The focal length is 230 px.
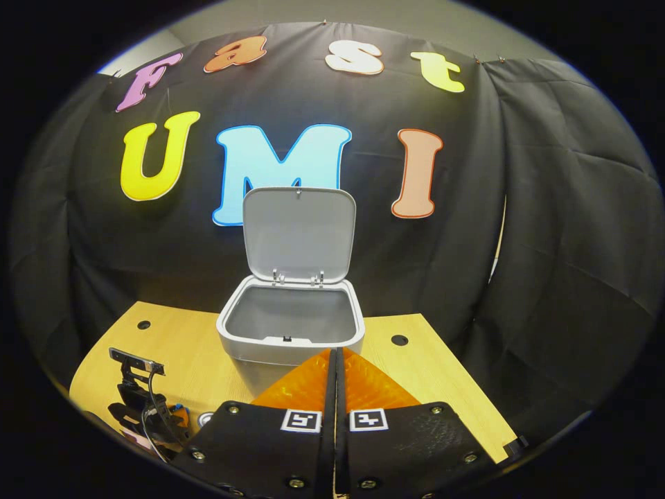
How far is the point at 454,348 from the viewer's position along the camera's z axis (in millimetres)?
704

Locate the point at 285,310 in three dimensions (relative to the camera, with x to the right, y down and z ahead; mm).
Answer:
(-96, 142, 430)

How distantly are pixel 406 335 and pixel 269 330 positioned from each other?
16.43 inches

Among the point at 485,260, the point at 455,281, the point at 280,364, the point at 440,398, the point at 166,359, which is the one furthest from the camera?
the point at 455,281

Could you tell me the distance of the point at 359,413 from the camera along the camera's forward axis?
6.0 centimetres

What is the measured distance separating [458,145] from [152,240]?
1020 mm

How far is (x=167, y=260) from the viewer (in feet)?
1.822

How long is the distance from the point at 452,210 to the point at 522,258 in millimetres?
284

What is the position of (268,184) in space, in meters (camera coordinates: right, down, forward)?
(-0.156, -0.180, 0.504)

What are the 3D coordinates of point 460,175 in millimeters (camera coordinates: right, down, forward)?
(398, -266, 574)

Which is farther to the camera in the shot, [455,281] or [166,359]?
[455,281]

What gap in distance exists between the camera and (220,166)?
48.7 cm

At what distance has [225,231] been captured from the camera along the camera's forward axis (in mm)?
546

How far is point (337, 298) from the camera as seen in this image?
41.2 centimetres

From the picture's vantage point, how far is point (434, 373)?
0.436 metres

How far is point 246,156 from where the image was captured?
1.569 feet

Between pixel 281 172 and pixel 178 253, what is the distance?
1.353 feet

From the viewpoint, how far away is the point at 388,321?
2.275 ft

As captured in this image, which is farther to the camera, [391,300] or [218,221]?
[391,300]

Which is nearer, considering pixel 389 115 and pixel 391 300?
pixel 389 115

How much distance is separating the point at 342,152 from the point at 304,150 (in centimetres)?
9.6

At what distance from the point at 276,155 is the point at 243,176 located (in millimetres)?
101

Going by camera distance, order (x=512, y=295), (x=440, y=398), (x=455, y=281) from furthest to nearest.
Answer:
1. (x=455, y=281)
2. (x=512, y=295)
3. (x=440, y=398)
